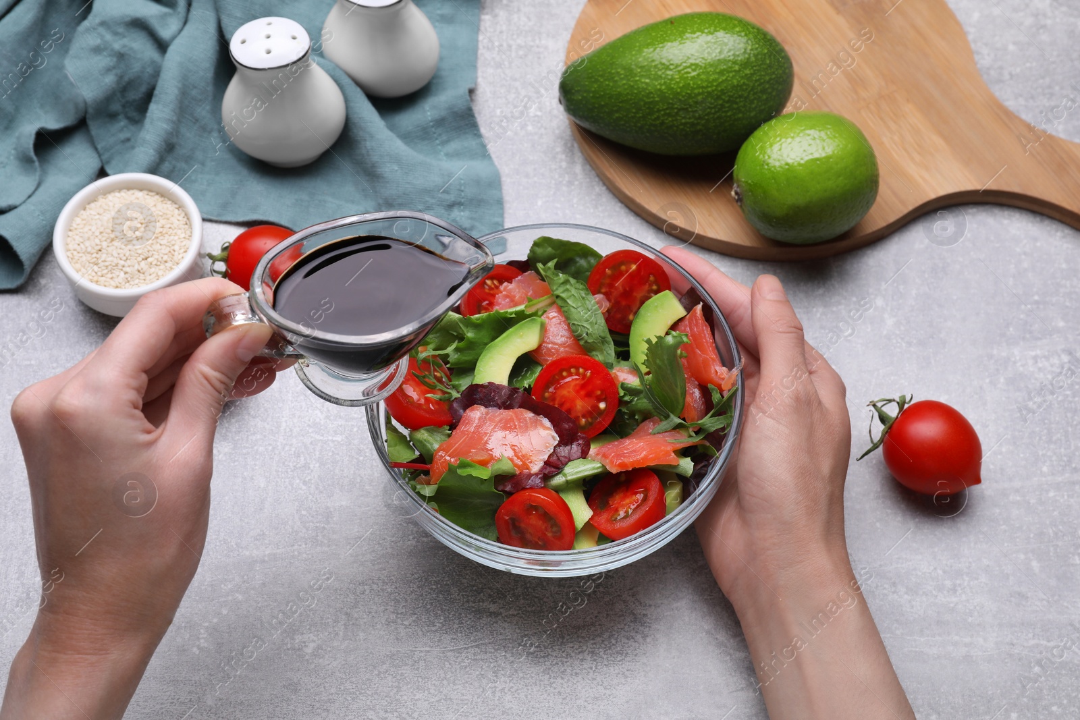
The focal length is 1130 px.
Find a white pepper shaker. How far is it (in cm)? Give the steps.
Pixel: (280, 95)
Edges: (258, 18), (300, 165)
Span in pixels = √((300 - 258)² + (165 - 18)²) = 153 px
Physical span ≈ 7.5 cm
Depth = focal length · physical span / span in pixels = 1130 · 7.5 / 153 = 55.4 cm
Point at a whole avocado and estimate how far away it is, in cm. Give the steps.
Pixel: (682, 84)
Edges: (561, 99), (792, 71)
Span in pixels = √((792 - 561)² + (99 - 71)²) = 233 px
Physical span ≈ 11.3 cm
Depth = focal length · physical span / span in pixels = 1130 · 11.3 / 233 = 54.8 cm
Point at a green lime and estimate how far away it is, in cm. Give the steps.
Pixel: (806, 177)
Edges: (732, 194), (876, 161)
Span in pixels = √((876 - 732)² + (194 - 161)²) = 148 px
Physical span ≈ 7.0 cm
Depth = focal length · physical span / span in pixels = 1130 · 7.0 / 148 = 53.4 cm
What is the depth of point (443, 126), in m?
0.600
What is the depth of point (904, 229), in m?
0.589
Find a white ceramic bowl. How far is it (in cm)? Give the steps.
Pixel: (131, 295)
Edges: (71, 283), (190, 196)
Span in pixels = √((190 - 71)² + (283 - 196)²) = 147 px
Physical span ≈ 7.1 cm
Depth = focal length · physical span / span in pixels = 1130 · 7.1 / 147 = 54.6 cm
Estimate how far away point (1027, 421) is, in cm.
56.1
